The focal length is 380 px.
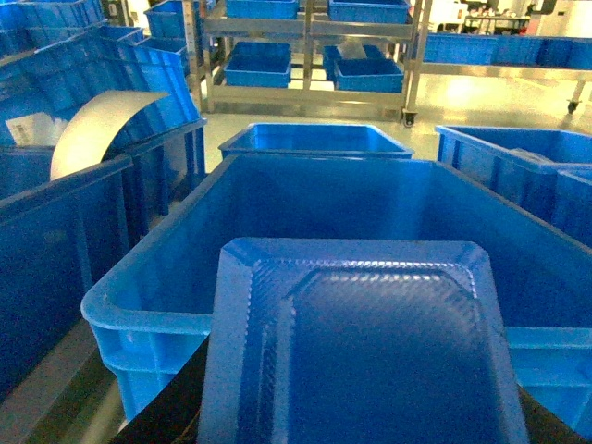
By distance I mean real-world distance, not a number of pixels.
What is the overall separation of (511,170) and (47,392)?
0.686 meters

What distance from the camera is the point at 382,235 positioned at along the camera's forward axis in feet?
1.972

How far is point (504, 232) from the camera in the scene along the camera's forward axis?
365 mm

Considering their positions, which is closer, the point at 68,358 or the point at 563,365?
the point at 563,365

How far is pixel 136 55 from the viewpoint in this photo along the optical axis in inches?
26.23

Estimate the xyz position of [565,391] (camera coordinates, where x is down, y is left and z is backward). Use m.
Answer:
(0.080, -0.130, -0.186)

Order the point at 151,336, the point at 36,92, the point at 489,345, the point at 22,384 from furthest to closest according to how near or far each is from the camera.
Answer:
the point at 36,92 → the point at 22,384 → the point at 151,336 → the point at 489,345

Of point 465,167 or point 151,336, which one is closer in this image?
point 151,336

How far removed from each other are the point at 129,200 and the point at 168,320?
1.470ft

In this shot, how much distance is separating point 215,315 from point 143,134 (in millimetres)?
635

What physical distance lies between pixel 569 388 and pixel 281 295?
19.1 cm

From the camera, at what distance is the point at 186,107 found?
2.821 feet

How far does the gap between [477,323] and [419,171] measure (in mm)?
528

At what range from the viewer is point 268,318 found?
66 millimetres

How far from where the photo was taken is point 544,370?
17.8 cm

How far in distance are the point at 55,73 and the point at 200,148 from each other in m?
0.403

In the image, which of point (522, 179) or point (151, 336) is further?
point (522, 179)

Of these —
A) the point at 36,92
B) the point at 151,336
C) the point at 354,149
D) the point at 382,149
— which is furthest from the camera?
the point at 354,149

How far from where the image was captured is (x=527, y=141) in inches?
38.69

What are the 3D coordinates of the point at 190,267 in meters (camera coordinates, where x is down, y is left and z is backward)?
(0.031, 0.097, -0.316)

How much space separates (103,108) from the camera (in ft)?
1.682

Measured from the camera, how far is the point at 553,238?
0.300 metres

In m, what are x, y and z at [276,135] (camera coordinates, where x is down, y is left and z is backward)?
(-0.254, 0.075, -0.989)
